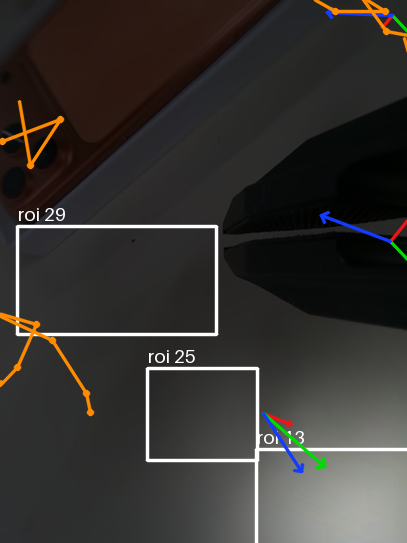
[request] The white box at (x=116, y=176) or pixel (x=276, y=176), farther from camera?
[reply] the white box at (x=116, y=176)
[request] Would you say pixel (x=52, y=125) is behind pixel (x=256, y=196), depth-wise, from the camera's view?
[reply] yes
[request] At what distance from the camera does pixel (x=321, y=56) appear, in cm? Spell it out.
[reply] thirteen centimetres
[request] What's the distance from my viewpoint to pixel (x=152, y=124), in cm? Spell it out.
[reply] thirteen centimetres
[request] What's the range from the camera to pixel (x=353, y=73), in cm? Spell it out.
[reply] thirteen centimetres
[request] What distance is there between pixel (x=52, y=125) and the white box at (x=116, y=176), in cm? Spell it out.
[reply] three centimetres
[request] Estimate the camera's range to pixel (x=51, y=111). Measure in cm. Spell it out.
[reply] fourteen centimetres
